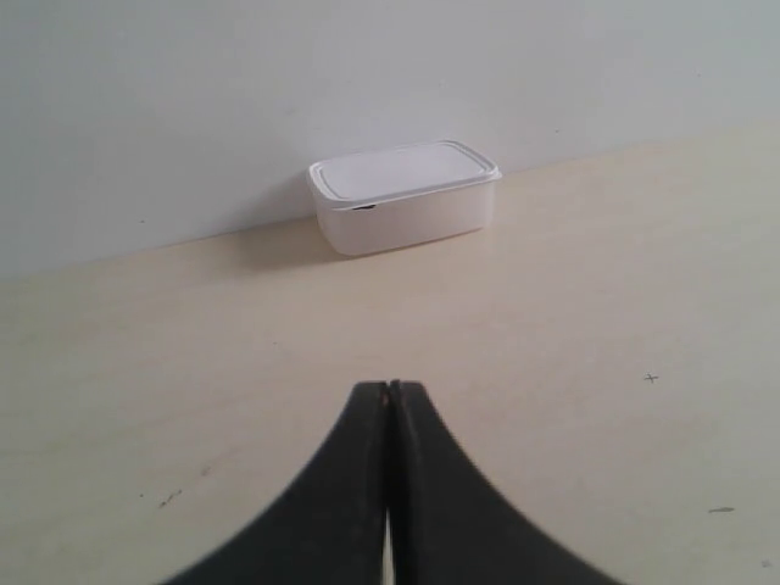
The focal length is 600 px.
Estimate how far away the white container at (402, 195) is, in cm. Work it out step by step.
Real span ≈ 19.0 cm
Opposite edges: (315, 214), (501, 174)
Span in pixels = sqrt((501 - 315)^2 + (214 - 174)^2) = 190 px
Depth = focal length * real span / span in pixels = 600 * 19.0 / 190 = 60.0 cm
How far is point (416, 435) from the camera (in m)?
0.093
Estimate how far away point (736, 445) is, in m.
0.349
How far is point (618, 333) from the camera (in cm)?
45.0
